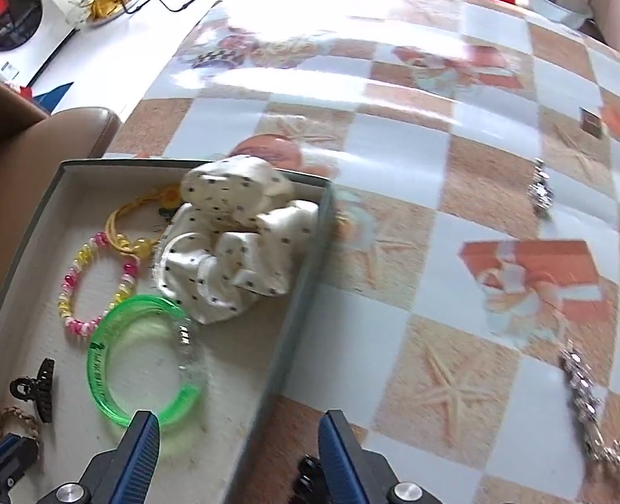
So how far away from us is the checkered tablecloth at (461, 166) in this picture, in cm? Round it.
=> 23 centimeters
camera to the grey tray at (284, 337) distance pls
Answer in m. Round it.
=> 0.17 meters
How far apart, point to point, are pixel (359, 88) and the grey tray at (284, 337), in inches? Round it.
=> 8 inches
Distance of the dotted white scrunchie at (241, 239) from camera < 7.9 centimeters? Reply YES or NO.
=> NO
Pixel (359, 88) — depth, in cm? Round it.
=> 26 centimeters
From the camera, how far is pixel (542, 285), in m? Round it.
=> 0.19 meters
